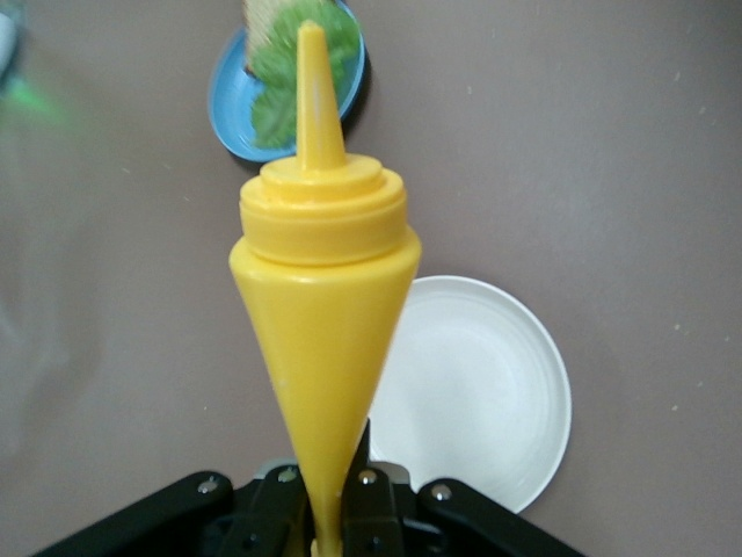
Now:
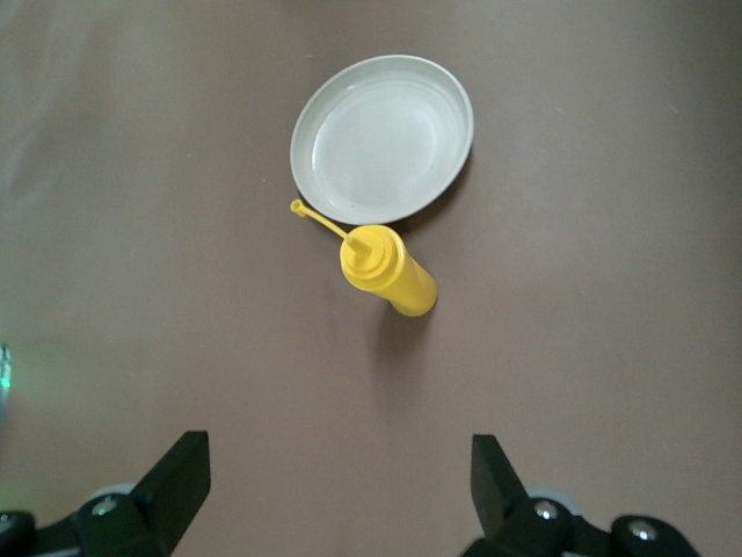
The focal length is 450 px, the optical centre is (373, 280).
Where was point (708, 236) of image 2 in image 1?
out of view
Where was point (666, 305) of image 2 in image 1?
out of view
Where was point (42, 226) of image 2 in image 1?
[55, 506]
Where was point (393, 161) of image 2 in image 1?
[463, 414]
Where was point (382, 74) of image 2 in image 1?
[419, 295]
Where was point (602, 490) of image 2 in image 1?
out of view
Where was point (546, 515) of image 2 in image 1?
on the gripper
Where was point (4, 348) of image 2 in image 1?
out of view
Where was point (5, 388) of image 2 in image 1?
out of view
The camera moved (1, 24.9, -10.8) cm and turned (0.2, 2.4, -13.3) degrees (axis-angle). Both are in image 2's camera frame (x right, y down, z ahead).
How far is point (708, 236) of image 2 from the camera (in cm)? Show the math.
Match in image 1: out of view, so can't triangulate
Depth by eye: about 37.6 cm
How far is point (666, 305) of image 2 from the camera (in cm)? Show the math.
Match in image 1: out of view, so can't triangulate
Depth by eye: about 37.2 cm
